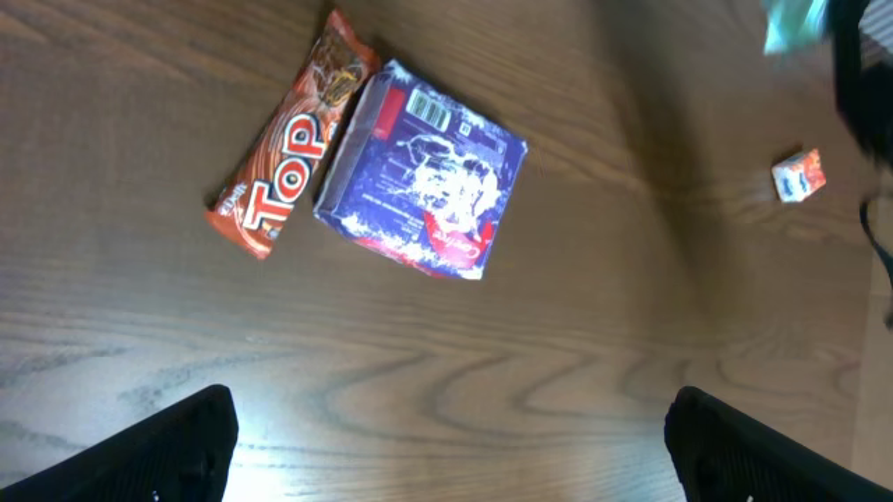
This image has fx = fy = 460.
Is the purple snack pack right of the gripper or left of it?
left
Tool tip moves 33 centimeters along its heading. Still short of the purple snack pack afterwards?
no
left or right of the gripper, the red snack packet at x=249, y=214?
left
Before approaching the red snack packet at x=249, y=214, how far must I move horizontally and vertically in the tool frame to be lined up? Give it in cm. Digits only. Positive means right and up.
(-13.4, -3.8)
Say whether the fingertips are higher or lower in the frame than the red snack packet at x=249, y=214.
lower
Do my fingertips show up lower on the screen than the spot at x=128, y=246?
yes
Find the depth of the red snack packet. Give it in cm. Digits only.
30.2
